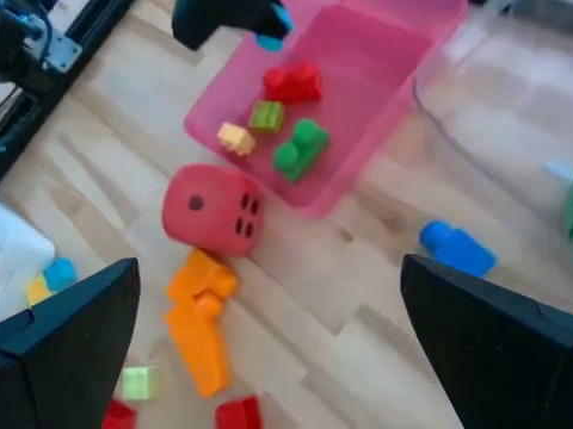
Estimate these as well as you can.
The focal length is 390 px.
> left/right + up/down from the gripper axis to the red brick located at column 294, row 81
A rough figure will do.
right 0.04m / up 0.04m
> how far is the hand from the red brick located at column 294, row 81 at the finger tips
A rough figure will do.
0.37m
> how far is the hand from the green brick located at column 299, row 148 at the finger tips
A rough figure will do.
0.32m
